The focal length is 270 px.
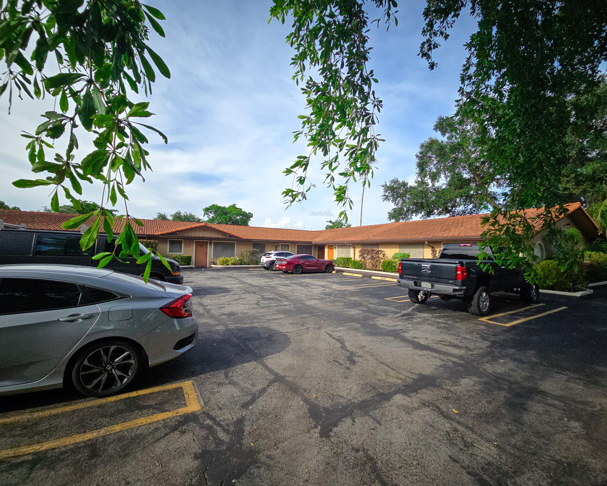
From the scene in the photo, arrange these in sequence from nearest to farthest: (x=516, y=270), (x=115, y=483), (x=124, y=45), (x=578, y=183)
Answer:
1. (x=124, y=45)
2. (x=115, y=483)
3. (x=516, y=270)
4. (x=578, y=183)

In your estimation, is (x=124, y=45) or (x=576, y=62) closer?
(x=124, y=45)

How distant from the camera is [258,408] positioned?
121 inches

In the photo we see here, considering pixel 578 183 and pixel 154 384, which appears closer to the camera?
pixel 154 384

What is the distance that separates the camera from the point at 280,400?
10.7 ft

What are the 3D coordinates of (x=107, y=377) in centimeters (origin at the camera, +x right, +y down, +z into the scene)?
(-232, 159, 322)

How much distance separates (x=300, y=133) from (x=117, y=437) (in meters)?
3.83

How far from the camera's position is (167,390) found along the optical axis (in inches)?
134

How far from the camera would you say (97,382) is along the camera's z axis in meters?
3.16

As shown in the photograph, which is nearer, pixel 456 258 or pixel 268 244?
pixel 456 258

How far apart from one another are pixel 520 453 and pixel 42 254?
9.29 meters

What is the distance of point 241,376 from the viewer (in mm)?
3852

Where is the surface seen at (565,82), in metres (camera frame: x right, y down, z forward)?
(4.26, -2.60, 4.42)

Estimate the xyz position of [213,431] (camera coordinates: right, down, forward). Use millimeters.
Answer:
(-888, 1851, 2674)

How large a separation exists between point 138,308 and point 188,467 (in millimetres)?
1909

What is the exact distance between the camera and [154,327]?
3457 mm

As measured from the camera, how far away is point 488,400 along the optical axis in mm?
3369

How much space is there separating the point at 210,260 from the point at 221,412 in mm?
25683

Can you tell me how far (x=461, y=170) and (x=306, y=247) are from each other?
1912 cm

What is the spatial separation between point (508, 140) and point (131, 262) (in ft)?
27.7

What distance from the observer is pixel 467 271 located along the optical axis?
7035 mm

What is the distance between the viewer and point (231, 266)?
83.4 feet

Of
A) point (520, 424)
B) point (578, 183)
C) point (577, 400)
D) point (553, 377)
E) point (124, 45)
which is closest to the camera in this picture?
point (124, 45)
